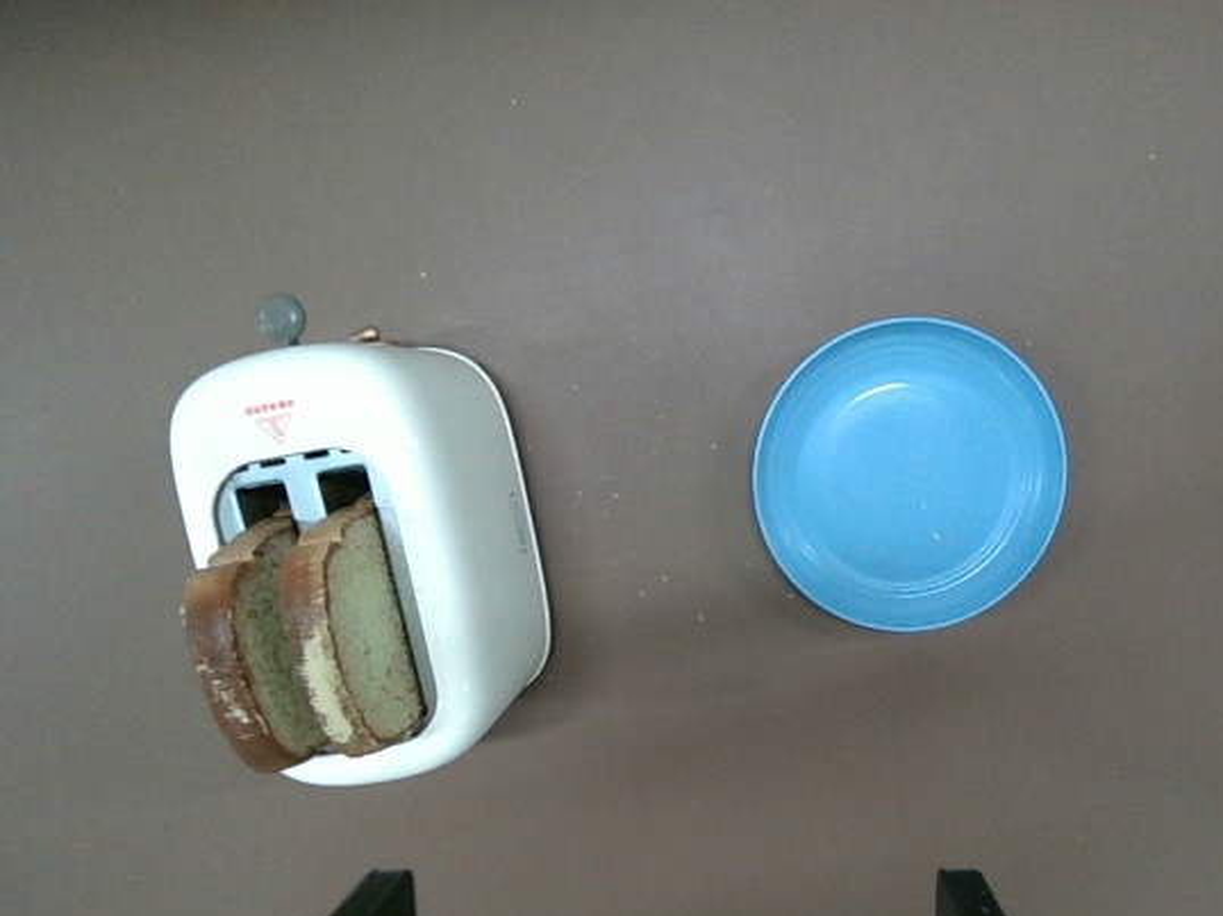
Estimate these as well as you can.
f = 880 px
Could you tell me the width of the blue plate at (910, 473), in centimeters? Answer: 20.0 cm
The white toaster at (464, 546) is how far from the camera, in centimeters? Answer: 44.7 cm
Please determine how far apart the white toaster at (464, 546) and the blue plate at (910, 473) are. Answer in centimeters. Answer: 28.5 cm
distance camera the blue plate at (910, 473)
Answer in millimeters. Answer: 573 mm
